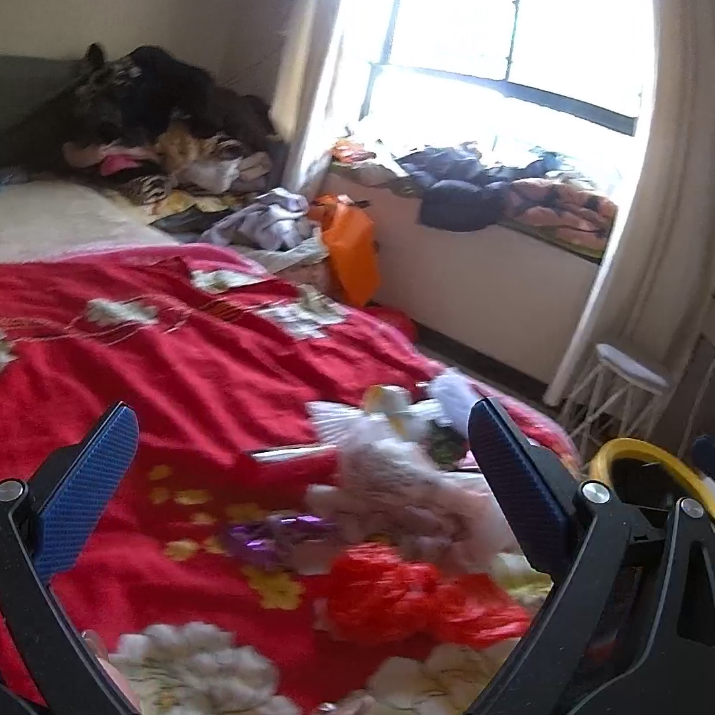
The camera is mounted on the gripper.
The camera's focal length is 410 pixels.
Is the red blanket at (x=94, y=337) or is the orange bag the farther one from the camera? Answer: The orange bag
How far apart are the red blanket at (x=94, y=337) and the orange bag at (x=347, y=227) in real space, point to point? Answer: Around 132.7 centimeters
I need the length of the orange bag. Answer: Around 48.0 centimeters
